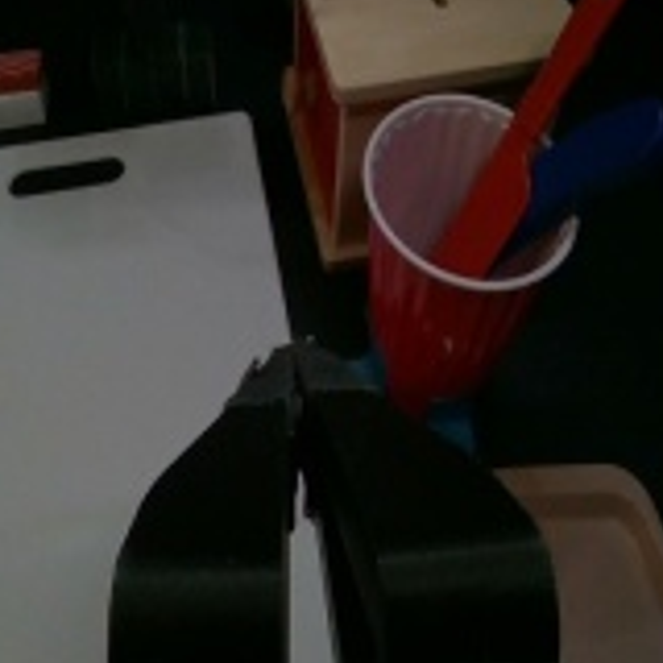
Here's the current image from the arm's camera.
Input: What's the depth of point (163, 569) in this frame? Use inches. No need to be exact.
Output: About 3 inches.
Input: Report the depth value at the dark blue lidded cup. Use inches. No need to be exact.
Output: I don't see the dark blue lidded cup anywhere in the frame.
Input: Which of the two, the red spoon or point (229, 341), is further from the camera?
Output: Point (229, 341), I'd say.
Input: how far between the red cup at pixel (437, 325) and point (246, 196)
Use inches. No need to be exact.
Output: 8 inches or so.
